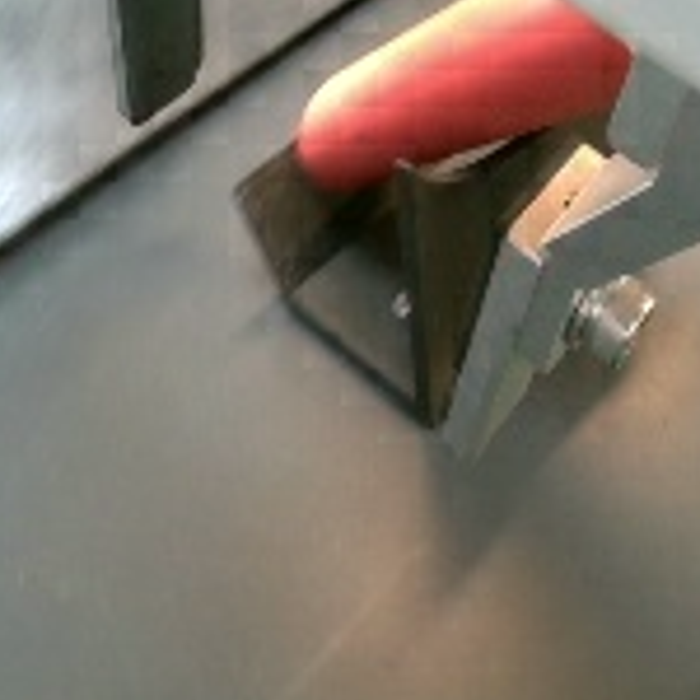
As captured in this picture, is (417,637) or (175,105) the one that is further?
(175,105)

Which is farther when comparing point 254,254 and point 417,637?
point 254,254

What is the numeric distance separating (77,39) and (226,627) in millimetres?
282

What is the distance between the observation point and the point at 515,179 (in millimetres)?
234

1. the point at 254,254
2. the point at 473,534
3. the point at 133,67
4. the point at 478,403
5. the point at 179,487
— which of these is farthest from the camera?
the point at 254,254

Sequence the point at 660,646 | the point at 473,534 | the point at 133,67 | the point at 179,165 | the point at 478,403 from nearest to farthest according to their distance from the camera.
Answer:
the point at 478,403, the point at 133,67, the point at 660,646, the point at 473,534, the point at 179,165

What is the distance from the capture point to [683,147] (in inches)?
3.88

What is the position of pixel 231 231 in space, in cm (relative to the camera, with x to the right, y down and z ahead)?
(-5.7, -4.2, 34.3)

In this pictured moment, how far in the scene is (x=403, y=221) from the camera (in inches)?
8.44

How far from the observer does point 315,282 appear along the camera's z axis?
298mm

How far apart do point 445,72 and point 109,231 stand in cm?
20.5

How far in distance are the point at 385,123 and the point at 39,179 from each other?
0.21 metres

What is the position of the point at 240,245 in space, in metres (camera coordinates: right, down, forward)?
(-0.051, -0.036, 0.334)

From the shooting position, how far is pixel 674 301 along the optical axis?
271 mm

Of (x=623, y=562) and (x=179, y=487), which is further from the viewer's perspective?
(x=179, y=487)

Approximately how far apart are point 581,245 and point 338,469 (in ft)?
0.48

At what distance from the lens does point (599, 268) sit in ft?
0.36

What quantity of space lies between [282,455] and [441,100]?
0.334 ft

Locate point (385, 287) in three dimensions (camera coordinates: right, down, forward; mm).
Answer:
(13, -18, 289)

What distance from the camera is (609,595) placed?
20.7cm

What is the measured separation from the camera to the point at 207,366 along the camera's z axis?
0.946 feet

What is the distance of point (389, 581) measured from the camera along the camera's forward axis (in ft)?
0.72

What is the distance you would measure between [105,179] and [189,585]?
0.22 metres
